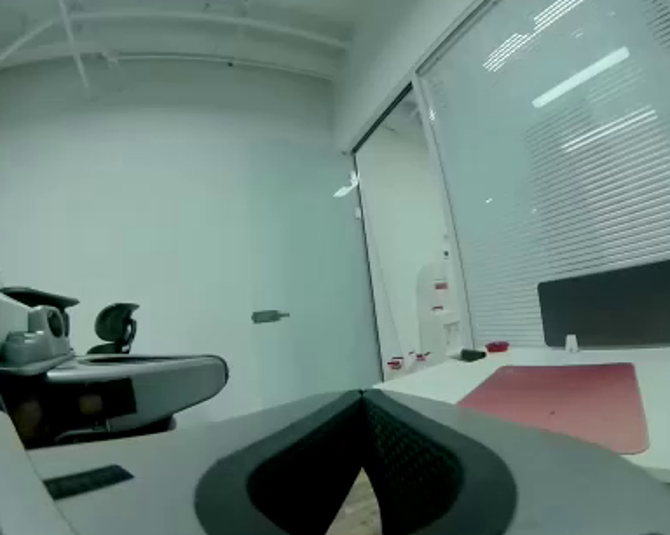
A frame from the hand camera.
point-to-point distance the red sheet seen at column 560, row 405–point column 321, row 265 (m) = 1.7
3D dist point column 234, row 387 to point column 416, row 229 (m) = 2.2
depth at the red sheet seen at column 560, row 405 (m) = 0.4
